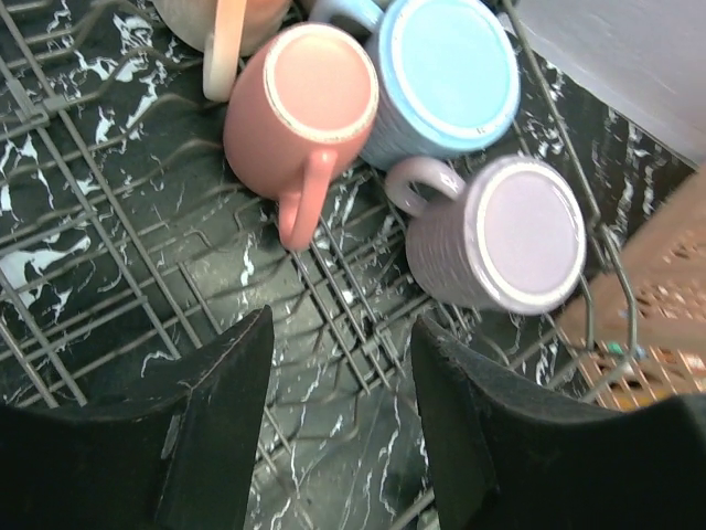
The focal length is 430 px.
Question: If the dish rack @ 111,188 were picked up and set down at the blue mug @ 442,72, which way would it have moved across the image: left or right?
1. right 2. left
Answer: 1

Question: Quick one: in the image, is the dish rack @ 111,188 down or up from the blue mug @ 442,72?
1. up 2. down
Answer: 2

